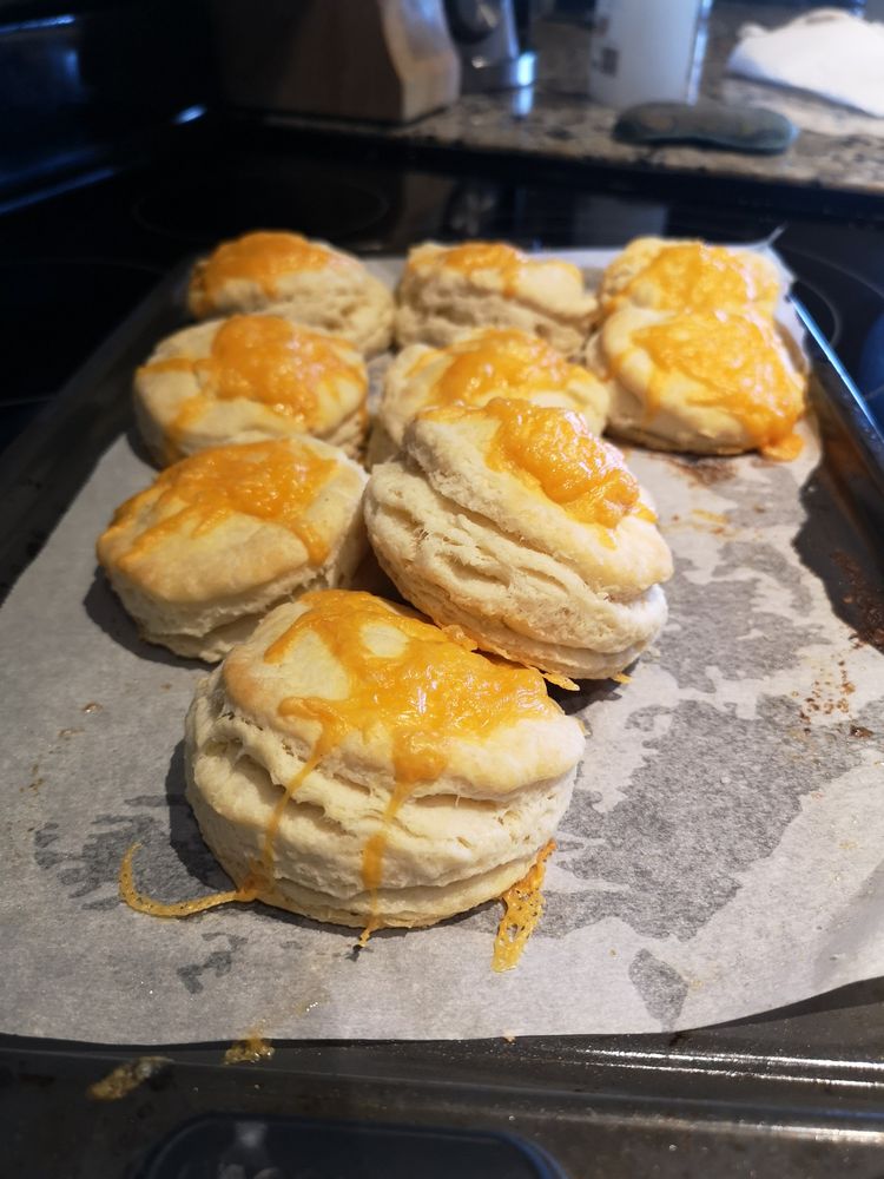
the biscuit with melted cheese near (373, 764)_width:
72 mm
the biscuit with melted cheese near (373, 764) depth estimate:
250 mm
